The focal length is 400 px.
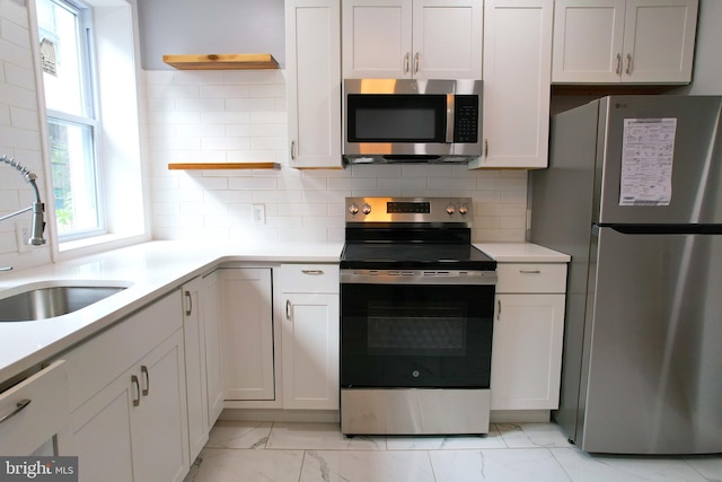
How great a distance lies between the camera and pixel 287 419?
7.31ft

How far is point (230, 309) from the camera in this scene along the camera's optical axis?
2.10 m

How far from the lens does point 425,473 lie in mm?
1833

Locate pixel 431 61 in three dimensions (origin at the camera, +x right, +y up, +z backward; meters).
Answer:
(0.38, 0.96, -2.17)

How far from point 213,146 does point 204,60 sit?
0.51 meters

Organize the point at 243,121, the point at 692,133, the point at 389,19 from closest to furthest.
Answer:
the point at 692,133, the point at 389,19, the point at 243,121

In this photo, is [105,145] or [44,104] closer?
[44,104]

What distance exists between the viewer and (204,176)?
2586 mm

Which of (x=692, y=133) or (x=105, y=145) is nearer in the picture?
(x=692, y=133)

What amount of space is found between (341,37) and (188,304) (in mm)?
1560

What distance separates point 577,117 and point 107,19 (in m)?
2.67

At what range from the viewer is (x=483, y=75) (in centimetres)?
218

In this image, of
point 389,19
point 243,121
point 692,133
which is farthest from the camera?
point 243,121

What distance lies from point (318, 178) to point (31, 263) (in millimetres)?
1499

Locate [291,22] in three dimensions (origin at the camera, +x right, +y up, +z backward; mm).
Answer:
(-370, 1167, -2152)

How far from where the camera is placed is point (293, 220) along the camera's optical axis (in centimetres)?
260

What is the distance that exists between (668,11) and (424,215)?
1.65 meters

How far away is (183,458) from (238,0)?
2.47 metres

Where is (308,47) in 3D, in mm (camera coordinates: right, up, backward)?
(-282, 1035, -2166)

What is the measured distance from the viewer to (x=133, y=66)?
7.91 feet

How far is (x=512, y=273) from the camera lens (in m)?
2.06

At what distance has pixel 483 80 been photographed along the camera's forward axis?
216 cm

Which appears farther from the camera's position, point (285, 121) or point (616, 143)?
point (285, 121)
